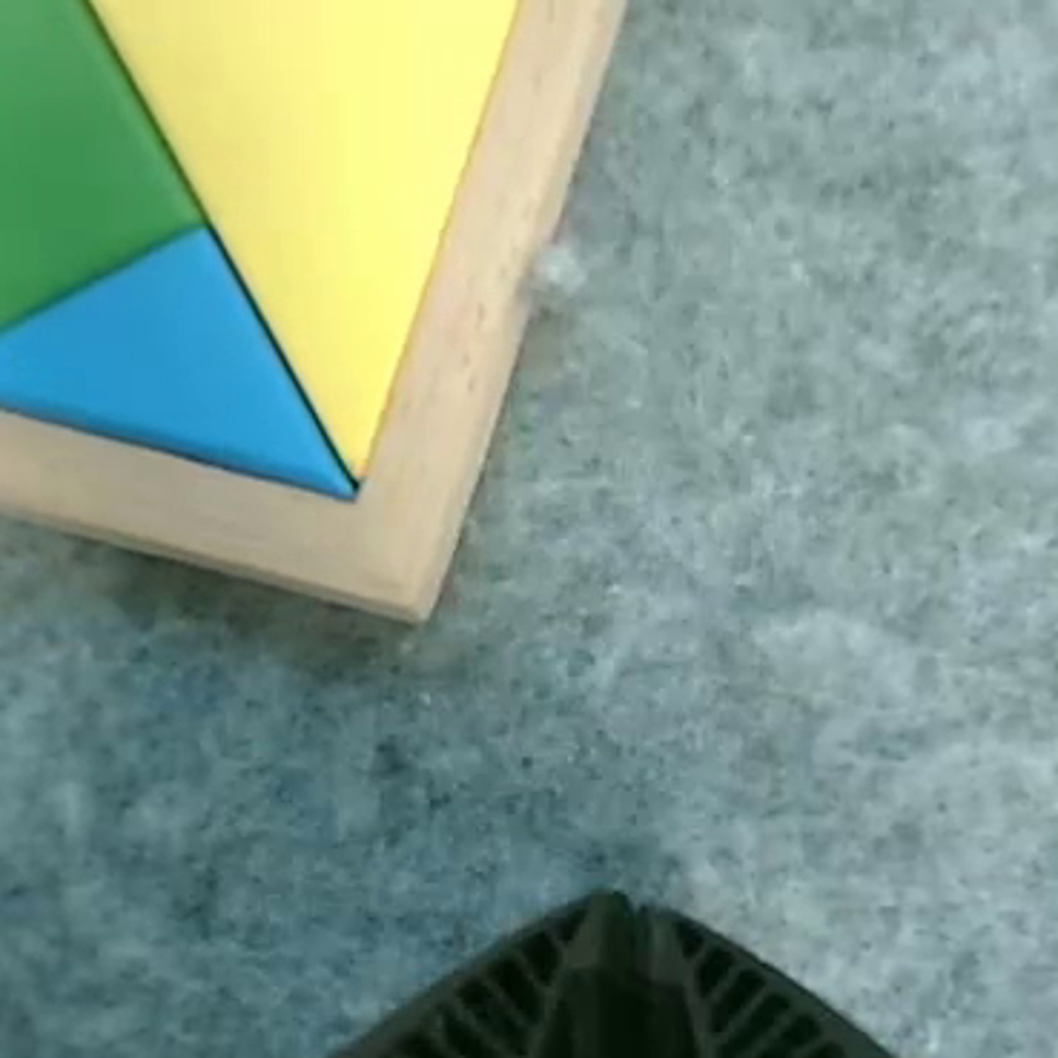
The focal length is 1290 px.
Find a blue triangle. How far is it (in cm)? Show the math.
Position in the image: (156, 356)
Endpoints: (136, 440), (193, 230)
Size in pixels = √((193 - 136)² + (440 - 230)²) = 218 px
True size ≈ 2.3 cm
Depth = focal length · true size / size in pixels = 1290 · 2.3 / 218 = 13.6 cm
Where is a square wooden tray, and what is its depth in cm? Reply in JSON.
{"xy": [374, 551], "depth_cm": 13.0}
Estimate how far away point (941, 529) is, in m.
0.140
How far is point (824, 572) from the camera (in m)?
0.138
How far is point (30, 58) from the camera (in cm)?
13.5
